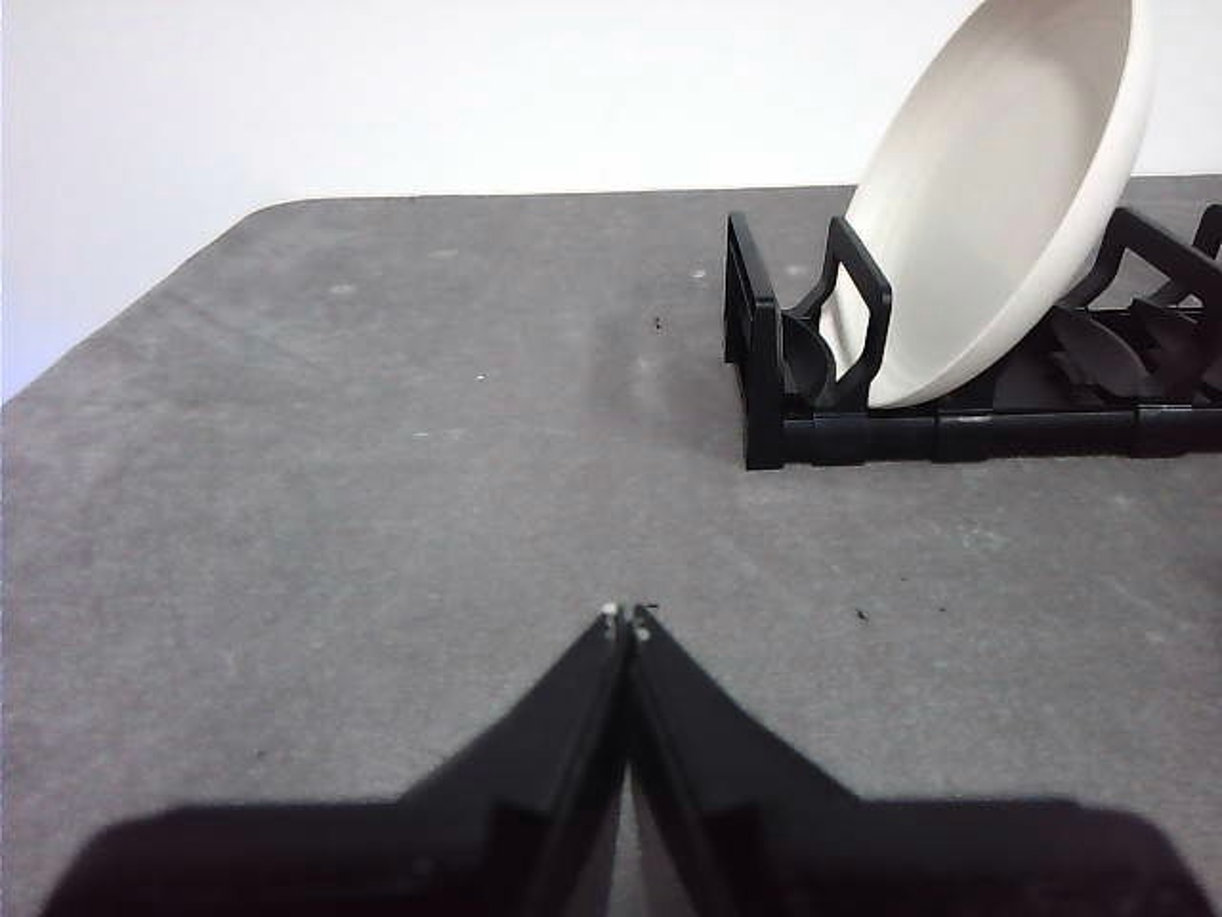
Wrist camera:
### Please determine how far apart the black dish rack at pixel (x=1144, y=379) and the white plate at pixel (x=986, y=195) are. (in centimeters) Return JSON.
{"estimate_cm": 10.6}

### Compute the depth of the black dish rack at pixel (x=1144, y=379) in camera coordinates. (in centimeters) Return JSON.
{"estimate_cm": 38.2}

